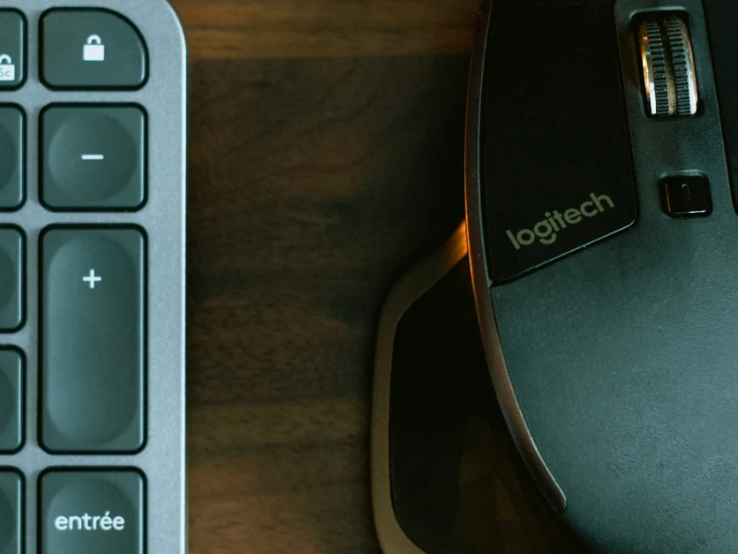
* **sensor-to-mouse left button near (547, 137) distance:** 31 centimetres
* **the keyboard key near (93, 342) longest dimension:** 3 centimetres
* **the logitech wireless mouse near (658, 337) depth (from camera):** 30 centimetres
